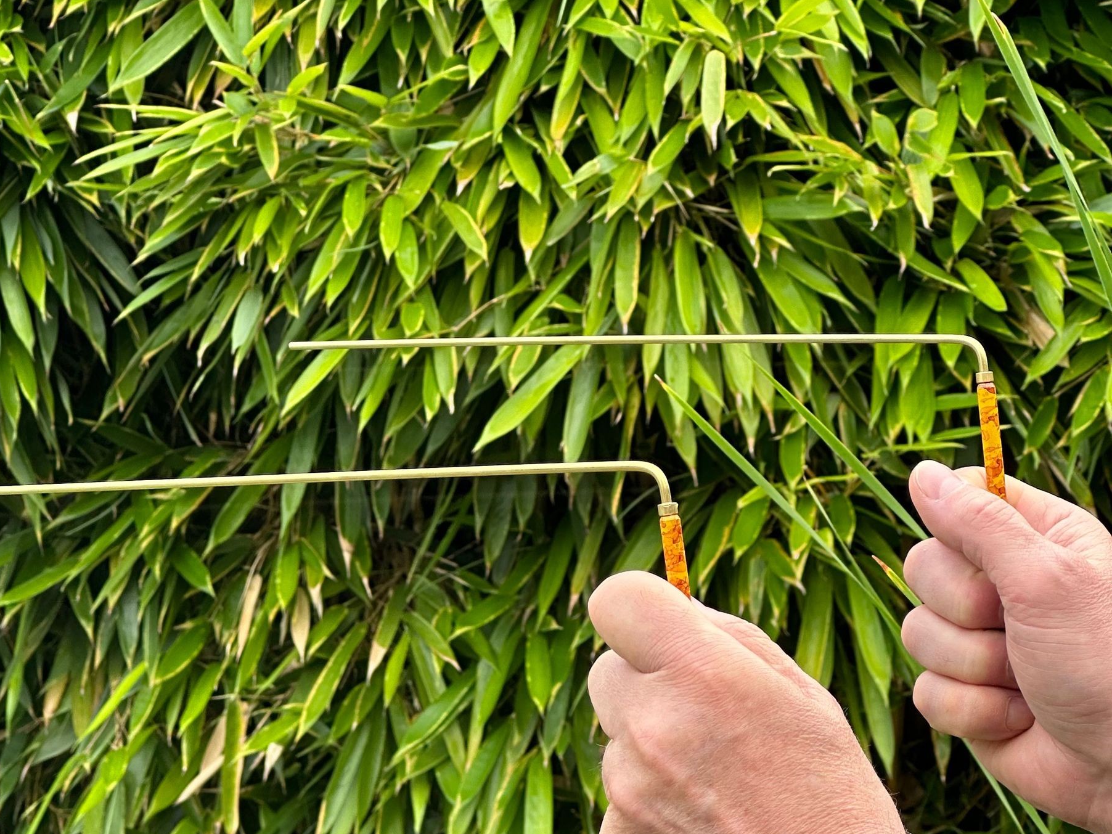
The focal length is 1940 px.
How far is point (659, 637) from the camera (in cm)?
60.7
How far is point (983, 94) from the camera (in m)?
1.005
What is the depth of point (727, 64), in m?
0.976
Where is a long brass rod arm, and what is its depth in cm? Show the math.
Position in the image: (672, 337)
Edges: (293, 342), (979, 342)
Span in the image = 979 - 293 = 686 px
Actual span ≈ 22.3 cm
Distance = focal length * actual span / span in the image = 1940 * 22.3 / 686 = 63.1 cm
